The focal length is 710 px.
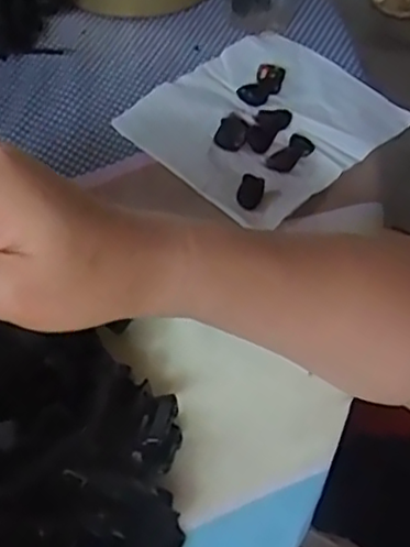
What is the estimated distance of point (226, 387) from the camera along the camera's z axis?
36.7 centimetres

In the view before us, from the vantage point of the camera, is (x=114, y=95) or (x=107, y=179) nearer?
(x=107, y=179)

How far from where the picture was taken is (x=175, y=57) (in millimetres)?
529

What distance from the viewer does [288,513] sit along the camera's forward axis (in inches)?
13.53

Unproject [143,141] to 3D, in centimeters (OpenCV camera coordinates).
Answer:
(-4.1, -8.7, 46.6)

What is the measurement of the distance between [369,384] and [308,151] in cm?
17.8

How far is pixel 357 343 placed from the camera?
32.9 centimetres

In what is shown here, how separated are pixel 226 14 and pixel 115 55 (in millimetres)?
106

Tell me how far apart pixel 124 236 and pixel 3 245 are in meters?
0.04

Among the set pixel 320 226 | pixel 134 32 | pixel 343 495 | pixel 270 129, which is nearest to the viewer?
pixel 320 226

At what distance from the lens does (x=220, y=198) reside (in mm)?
441

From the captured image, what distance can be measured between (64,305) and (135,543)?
0.376 ft

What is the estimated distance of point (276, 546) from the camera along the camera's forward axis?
336 mm

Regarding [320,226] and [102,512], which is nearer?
[102,512]

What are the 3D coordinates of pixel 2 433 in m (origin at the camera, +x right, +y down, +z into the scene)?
(-0.075, 0.059, 0.265)

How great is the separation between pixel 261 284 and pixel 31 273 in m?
0.10

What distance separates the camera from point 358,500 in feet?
2.12

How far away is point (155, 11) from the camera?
579 millimetres

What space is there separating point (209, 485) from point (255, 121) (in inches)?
9.70

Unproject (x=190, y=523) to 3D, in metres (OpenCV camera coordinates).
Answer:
(-0.007, 0.113, 0.332)

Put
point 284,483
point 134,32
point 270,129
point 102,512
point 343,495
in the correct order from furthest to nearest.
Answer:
point 343,495 → point 134,32 → point 270,129 → point 284,483 → point 102,512

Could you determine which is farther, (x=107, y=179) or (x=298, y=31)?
(x=298, y=31)

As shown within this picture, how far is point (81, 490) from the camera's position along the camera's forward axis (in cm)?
28.2
